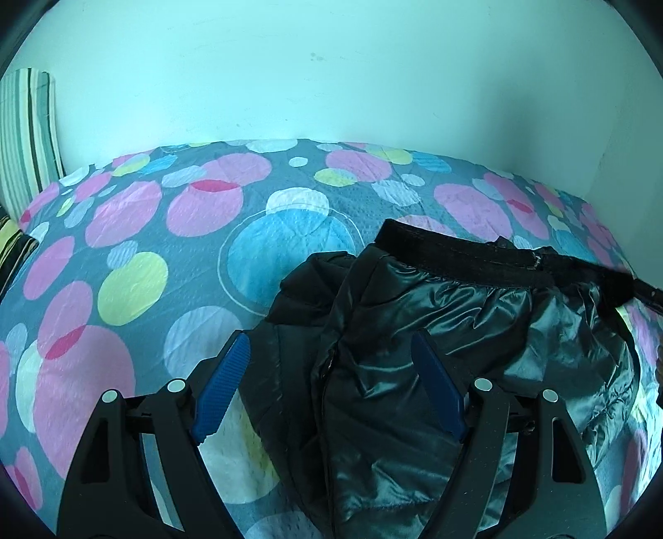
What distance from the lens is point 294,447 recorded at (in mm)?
117

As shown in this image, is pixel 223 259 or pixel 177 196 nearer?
pixel 223 259

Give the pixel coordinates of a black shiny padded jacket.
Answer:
[387,328]

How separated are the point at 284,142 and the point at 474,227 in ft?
1.304

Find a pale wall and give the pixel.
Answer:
(332, 75)

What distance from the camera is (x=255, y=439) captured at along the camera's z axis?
0.142 meters

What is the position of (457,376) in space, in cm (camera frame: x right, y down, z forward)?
(4.3, 3.7, 7.5)

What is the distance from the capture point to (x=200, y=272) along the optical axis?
0.239 m

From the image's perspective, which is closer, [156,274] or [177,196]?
[156,274]

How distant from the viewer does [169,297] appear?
0.213 metres

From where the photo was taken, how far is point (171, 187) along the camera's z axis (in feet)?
1.107

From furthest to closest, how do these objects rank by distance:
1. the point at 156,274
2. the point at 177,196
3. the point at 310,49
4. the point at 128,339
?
the point at 310,49 → the point at 177,196 → the point at 156,274 → the point at 128,339

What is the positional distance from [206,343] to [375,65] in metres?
0.550

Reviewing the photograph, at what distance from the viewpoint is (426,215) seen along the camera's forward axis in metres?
0.341

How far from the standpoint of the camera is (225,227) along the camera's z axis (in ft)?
0.943

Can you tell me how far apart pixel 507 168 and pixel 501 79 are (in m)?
0.263

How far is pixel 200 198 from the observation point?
1.053 ft

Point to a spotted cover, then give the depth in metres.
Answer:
[166,232], 0.273 metres

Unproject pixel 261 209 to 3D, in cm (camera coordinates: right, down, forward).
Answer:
(-9.1, -7.5, 31.5)

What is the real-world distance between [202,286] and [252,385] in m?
0.131
